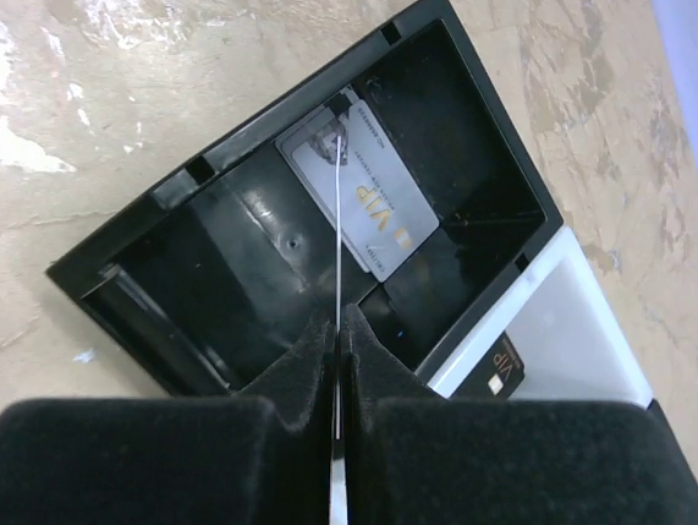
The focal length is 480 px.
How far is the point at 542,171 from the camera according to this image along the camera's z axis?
1.091 feet

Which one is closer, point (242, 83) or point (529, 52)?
point (242, 83)

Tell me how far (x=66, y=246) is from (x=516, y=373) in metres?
0.266

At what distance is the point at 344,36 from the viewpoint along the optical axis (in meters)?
0.257

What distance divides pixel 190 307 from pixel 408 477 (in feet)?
0.666

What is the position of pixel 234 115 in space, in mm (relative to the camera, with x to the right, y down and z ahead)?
(-55, -71, 230)

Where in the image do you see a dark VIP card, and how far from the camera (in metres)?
(499, 372), 0.304 metres

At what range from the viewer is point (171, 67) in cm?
21.5

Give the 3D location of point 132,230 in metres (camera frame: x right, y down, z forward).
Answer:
(-0.068, -0.010, 0.148)

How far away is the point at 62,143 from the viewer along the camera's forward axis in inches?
7.69

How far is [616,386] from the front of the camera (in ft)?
0.852

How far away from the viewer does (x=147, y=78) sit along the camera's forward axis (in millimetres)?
211

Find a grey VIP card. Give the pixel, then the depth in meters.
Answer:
(371, 207), 0.262 meters

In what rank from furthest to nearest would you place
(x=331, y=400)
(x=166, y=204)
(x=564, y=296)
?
(x=564, y=296), (x=166, y=204), (x=331, y=400)

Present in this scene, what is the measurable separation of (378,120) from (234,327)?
0.436ft

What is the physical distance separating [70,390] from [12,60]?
5.35 inches

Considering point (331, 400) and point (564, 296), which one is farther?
point (564, 296)

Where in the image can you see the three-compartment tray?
(254, 127)

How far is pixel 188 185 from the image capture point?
0.144 m

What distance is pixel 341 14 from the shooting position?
0.839 feet
